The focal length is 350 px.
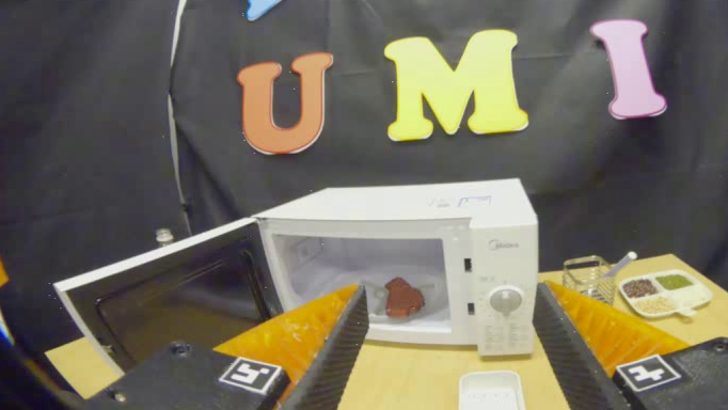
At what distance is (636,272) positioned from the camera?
22.47 inches

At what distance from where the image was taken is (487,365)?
1.419ft

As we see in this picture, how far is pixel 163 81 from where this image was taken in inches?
35.42

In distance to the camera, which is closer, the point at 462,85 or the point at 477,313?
the point at 477,313

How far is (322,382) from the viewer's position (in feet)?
0.310

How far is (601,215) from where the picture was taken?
2.364 ft

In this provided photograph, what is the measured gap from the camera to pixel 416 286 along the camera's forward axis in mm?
647

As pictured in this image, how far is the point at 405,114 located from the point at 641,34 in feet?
2.320

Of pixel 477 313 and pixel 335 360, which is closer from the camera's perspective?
pixel 335 360

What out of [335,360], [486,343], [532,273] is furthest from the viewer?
[486,343]

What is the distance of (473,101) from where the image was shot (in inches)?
31.40

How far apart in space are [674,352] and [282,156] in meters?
0.987

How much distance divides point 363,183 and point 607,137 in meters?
0.656

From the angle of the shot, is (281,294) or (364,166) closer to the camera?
(281,294)

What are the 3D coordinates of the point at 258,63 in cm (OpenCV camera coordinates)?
(-34.5, -46.7, 93.4)

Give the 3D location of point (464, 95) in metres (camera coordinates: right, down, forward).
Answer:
(0.253, -0.316, 0.801)

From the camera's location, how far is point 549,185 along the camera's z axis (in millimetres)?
757

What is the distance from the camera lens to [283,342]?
0.110m

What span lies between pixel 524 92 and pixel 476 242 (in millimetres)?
574

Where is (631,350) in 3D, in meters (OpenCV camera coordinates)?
(0.077, 0.058, 0.073)

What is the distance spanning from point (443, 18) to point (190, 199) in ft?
3.419

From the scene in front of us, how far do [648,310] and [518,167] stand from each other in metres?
0.507

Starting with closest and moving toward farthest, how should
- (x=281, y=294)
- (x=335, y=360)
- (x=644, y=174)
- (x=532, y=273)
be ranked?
(x=335, y=360) → (x=532, y=273) → (x=281, y=294) → (x=644, y=174)
